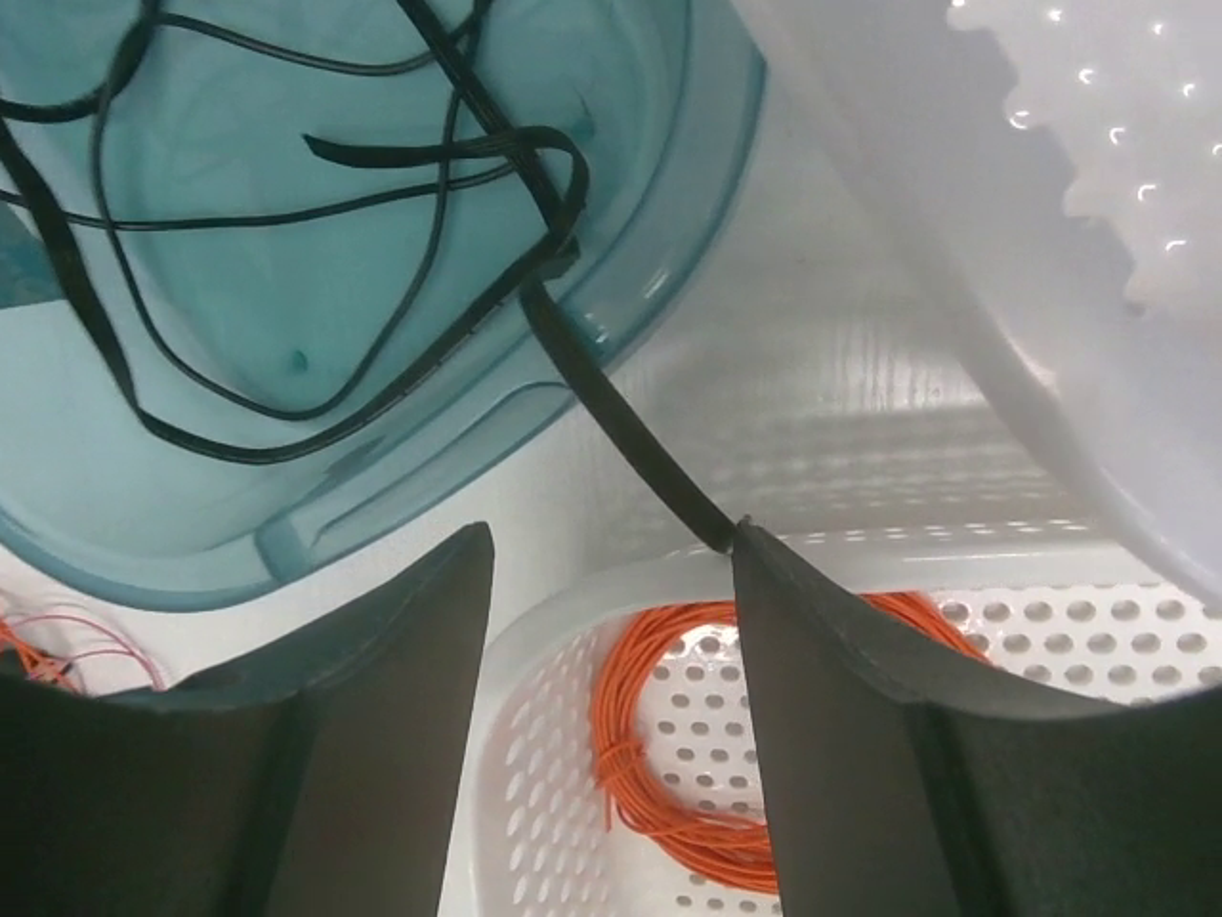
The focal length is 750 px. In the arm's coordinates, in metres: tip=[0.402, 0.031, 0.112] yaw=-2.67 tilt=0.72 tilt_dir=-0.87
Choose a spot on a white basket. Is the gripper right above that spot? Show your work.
White basket: pixel (531, 854)
Spot straight below the gripper: (671, 464)
Error right in the picture ≈ -0.034 m
Error up in the picture ≈ -0.112 m
Picture right, in the arm's axes = (cos(yaw), sin(yaw)) = (cos(-2.67), sin(-2.67)) = (-0.891, -0.454)
Picture up, in the arm's axes = (-sin(yaw), cos(yaw)) = (0.454, -0.891)
Move = error right × picture right + error up × picture up = -0.034 × (-0.891, -0.454) + (-0.112) × (0.454, -0.891) = (-0.021, 0.115) m
Target = tip + move = (0.402, 0.031) + (-0.021, 0.115) = (0.381, 0.146) m
Length of the move = √((-0.021)² + 0.115²) = 0.117 m
Lined up (within 0.02 m)? 0.117 ≥ 0.02, so no
